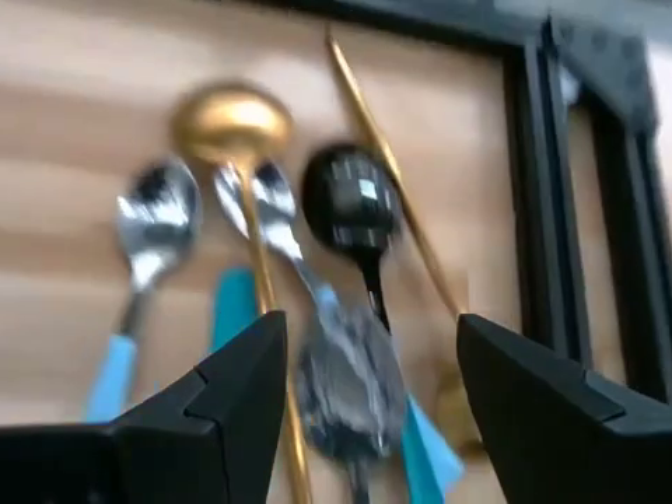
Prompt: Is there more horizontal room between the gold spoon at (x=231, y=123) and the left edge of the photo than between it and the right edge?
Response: no

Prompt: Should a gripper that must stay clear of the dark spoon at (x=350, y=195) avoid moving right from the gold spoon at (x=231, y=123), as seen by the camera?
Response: yes

